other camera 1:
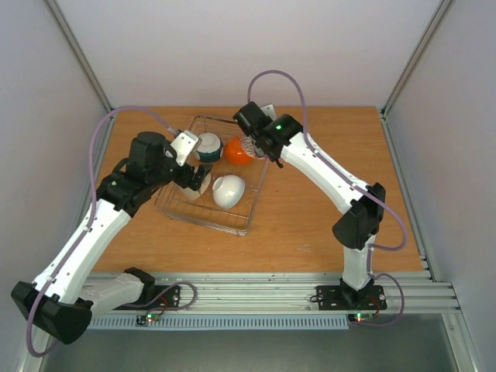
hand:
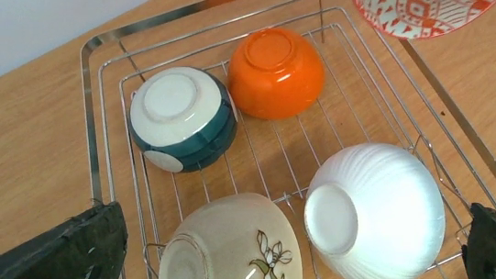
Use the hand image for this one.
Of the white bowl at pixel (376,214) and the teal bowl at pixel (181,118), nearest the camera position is the white bowl.
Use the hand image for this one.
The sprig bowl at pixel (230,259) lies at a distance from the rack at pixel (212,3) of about 0.269 meters.
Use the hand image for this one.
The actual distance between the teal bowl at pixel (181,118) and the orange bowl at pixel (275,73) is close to 0.106 meters.
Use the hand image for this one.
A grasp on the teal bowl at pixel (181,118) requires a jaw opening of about 0.106 meters.
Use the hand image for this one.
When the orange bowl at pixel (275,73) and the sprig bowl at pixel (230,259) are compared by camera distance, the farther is the orange bowl.
